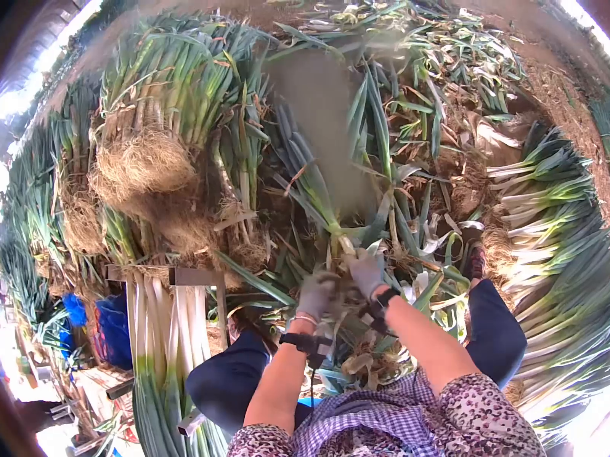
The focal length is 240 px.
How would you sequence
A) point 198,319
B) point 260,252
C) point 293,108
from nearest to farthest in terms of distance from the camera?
point 198,319
point 260,252
point 293,108

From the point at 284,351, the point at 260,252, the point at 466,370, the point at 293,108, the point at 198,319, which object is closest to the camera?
the point at 466,370

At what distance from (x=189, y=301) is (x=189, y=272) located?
0.288 ft

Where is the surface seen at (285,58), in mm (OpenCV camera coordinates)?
(-115, -812, 906)

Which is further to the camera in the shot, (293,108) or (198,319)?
(293,108)

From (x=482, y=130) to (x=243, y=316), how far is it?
124.3cm

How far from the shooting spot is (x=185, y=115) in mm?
660

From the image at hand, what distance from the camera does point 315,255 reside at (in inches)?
28.38

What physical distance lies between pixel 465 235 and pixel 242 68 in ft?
3.639

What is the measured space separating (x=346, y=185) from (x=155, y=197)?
560mm

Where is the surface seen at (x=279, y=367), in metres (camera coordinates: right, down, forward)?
(-0.047, 0.228, 0.337)

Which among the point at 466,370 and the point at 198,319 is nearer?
the point at 466,370

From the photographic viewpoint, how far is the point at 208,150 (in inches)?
28.29

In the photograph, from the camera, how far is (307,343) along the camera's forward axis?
389 millimetres

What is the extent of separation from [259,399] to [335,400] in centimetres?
21.1

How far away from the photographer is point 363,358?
18.99 inches

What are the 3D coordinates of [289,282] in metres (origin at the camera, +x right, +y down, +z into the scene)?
(-0.047, 0.164, 0.703)

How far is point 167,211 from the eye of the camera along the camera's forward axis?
0.573 metres

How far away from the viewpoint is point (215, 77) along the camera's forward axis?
2.256ft

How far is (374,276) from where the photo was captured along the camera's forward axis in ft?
1.500

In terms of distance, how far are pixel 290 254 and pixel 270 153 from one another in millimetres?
374

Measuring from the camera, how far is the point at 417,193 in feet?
2.467

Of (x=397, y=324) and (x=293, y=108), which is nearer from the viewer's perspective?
(x=397, y=324)
